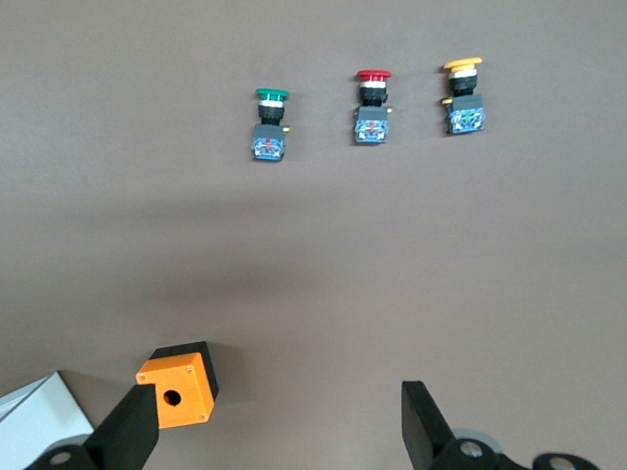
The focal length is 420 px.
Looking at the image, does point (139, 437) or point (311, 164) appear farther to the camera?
point (311, 164)

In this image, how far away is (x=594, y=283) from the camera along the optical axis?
52.1cm

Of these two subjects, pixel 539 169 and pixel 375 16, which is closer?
pixel 375 16

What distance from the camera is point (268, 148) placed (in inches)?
18.29

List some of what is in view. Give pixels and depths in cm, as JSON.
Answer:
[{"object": "red button", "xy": [371, 107], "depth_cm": 45.4}, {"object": "orange box", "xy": [177, 384], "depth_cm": 48.8}, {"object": "orange button", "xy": [461, 95], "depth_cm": 45.9}, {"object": "green button", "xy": [271, 125], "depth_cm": 46.1}]

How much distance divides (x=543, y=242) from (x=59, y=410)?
649mm

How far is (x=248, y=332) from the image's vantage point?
1.776 ft

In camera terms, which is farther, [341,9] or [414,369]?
[414,369]

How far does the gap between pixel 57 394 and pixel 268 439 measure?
28.6cm

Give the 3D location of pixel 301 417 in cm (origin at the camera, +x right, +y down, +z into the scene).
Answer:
(-1.6, 25.1, 56.7)

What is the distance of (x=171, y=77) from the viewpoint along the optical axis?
475 millimetres

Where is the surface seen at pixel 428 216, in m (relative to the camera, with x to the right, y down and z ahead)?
(0.139, -0.022, 0.506)

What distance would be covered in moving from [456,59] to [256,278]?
0.346 meters

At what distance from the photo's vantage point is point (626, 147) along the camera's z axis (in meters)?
0.486

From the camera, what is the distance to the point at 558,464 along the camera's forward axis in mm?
96

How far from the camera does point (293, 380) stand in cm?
55.5

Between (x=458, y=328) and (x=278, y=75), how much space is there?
38.3 centimetres

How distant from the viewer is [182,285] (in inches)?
20.79
